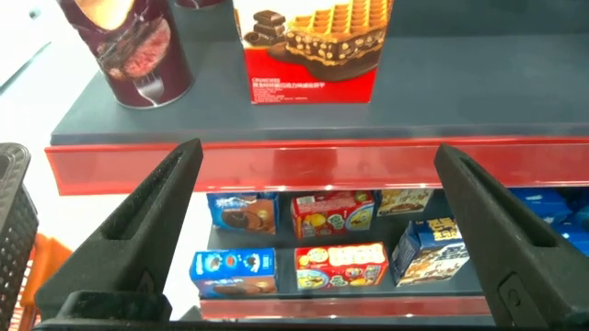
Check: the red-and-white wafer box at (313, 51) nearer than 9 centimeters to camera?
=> no
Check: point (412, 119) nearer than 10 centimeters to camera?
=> no
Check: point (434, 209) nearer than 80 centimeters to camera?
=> yes
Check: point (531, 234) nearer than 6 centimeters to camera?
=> no
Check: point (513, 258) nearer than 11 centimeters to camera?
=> yes
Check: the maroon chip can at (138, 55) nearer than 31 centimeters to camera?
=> yes
